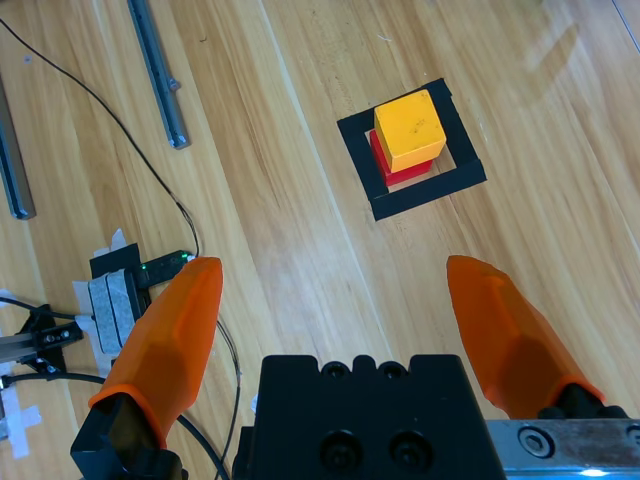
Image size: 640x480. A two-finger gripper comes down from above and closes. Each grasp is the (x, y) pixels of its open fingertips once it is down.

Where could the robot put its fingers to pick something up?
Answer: [[367, 153], [446, 125]]

